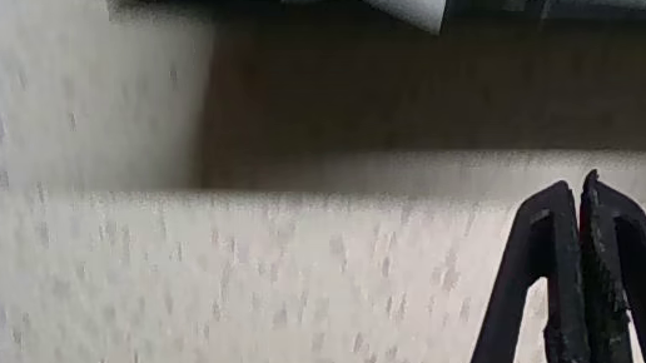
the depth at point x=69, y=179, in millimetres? 244 millimetres
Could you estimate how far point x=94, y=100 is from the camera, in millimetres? 241 millimetres
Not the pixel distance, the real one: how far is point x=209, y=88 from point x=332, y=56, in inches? 1.3 inches
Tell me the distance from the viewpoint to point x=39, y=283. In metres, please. 0.247 metres
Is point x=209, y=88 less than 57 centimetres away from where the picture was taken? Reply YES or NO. YES
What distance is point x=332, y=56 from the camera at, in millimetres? 223 millimetres
